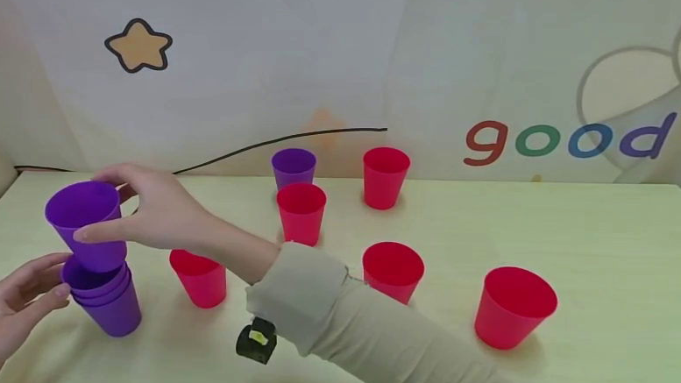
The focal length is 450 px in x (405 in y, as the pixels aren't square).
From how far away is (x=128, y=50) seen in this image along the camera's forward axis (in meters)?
0.533

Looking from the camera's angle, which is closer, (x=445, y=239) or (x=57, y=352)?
(x=57, y=352)

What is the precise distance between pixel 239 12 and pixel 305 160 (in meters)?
0.234

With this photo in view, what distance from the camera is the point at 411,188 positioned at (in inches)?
27.79

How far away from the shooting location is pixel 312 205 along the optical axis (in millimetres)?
563

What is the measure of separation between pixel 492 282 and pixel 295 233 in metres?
0.225

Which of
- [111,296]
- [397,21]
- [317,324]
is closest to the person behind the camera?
[317,324]

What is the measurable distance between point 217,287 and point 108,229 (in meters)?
0.198

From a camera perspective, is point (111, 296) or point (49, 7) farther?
point (49, 7)

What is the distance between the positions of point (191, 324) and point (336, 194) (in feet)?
0.937

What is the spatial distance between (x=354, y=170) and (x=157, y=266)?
319 mm

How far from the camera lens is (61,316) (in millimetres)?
494

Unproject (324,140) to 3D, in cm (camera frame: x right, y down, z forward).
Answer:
(-2.4, -8.4, 67.1)

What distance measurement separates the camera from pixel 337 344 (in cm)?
33.8

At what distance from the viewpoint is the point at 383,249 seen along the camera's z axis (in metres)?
0.502

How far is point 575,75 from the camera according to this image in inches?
24.50

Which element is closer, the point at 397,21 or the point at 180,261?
the point at 180,261

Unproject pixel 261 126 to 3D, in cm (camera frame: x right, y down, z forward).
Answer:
(-11.4, -10.6, 64.5)

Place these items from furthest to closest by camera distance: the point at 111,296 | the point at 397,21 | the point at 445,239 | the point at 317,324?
the point at 445,239 → the point at 397,21 → the point at 111,296 → the point at 317,324

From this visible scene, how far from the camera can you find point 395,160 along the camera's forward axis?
0.614 metres

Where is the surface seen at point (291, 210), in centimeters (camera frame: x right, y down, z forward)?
(-6.1, 2.6, 56.0)

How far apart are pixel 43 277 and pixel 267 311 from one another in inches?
9.99

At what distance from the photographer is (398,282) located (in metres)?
0.473
